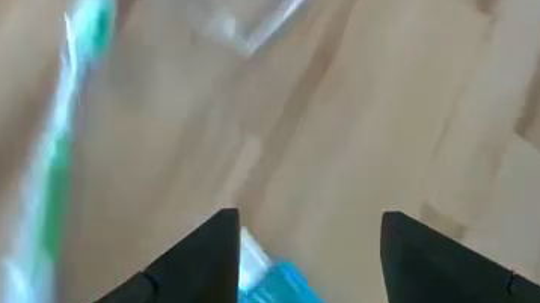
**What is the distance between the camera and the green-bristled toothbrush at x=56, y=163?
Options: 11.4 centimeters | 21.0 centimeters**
21.0 centimeters

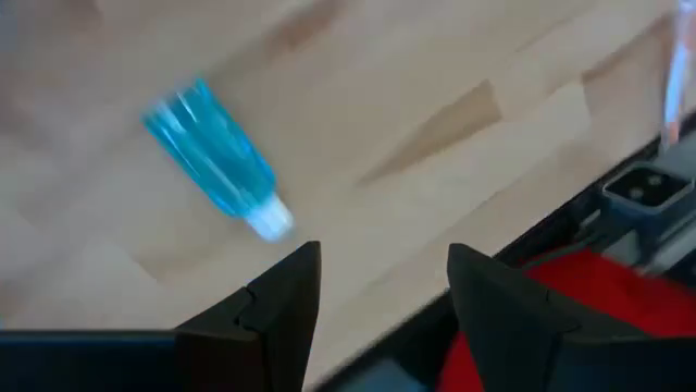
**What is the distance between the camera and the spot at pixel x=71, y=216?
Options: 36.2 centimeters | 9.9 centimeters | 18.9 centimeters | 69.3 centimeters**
18.9 centimeters

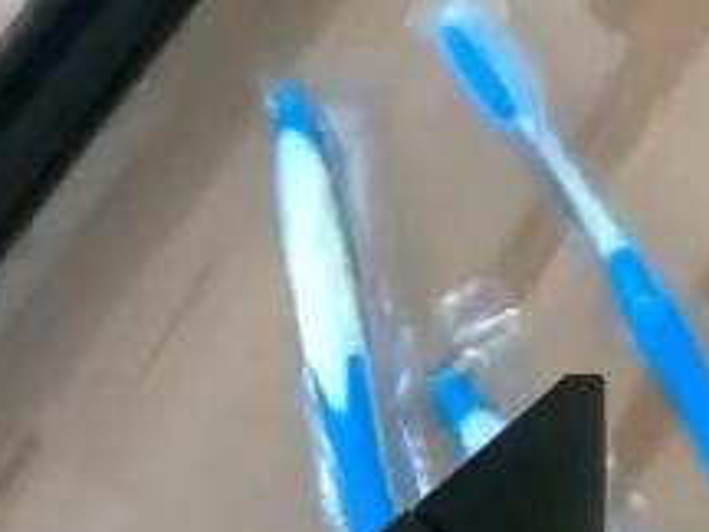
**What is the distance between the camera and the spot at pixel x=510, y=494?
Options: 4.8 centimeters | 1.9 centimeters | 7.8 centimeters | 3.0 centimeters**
7.8 centimeters

